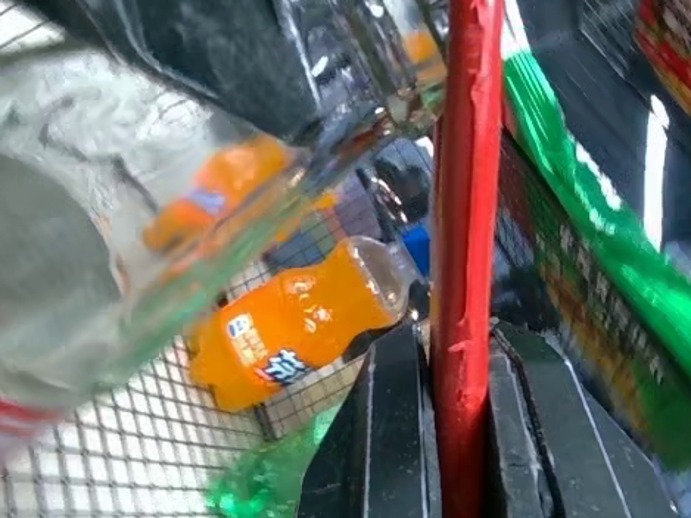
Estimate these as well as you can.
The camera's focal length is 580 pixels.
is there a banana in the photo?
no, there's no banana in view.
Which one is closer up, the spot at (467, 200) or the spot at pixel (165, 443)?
The spot at (467, 200)
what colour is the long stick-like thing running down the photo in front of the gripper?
it's red.
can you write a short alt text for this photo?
a close-up from a gripper camera showing a bottle with orange contents lying on a wire mesh among other packages.
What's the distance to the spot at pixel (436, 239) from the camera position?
7cm
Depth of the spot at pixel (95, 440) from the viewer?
24cm
